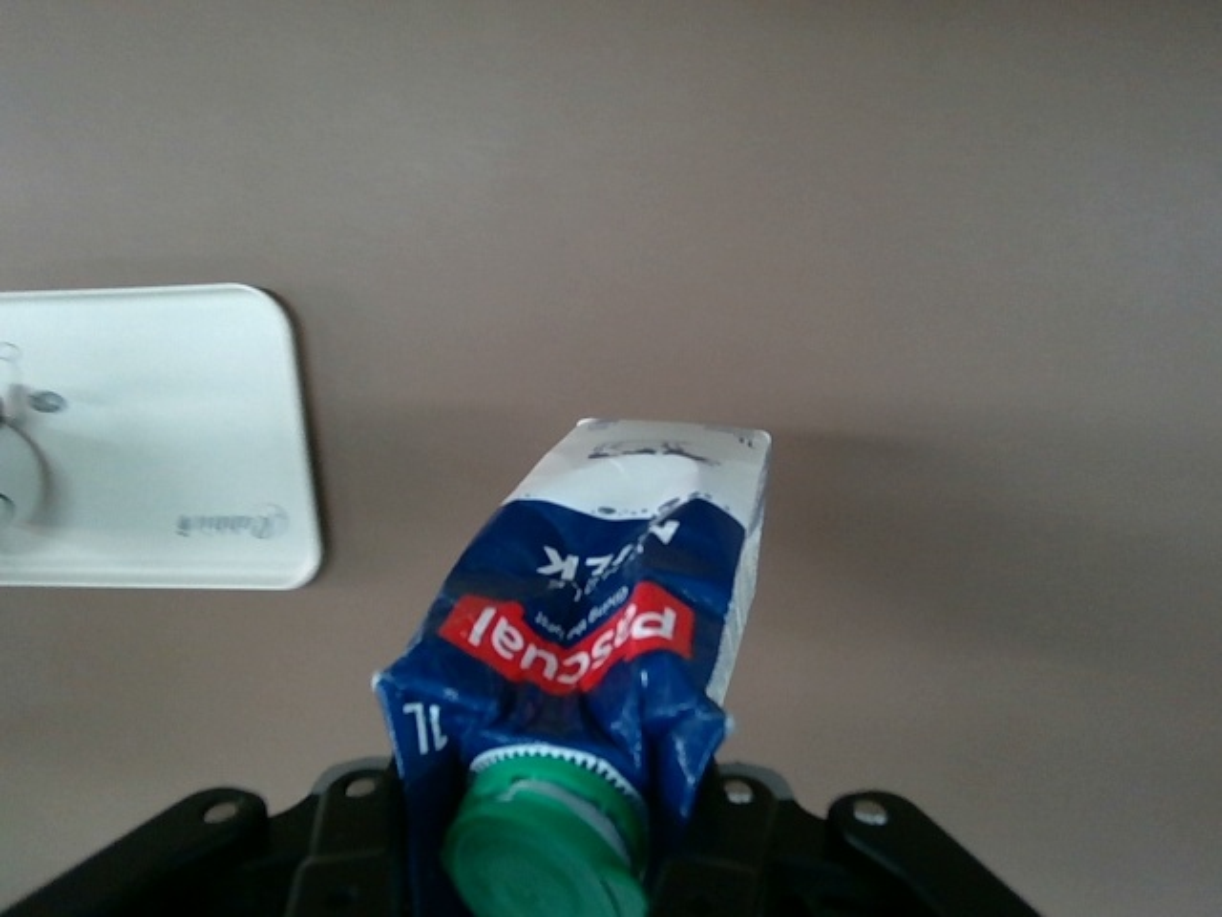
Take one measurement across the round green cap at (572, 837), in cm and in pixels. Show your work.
Actual size ~ 2.9 cm
Edges: (445, 837), (642, 837)
Apparent size = 642 - 445 = 197 px
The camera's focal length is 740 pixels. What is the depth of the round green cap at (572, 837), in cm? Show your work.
Depth = focal length * actual size / apparent size = 740 * 2.9 / 197 = 10.9 cm
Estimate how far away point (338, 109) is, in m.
0.467
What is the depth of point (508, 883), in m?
0.105
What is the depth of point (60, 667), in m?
0.599
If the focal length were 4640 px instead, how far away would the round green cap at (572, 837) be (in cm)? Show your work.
Depth = focal length * actual size / apparent size = 4640 * 2.9 / 197 = 68.3 cm
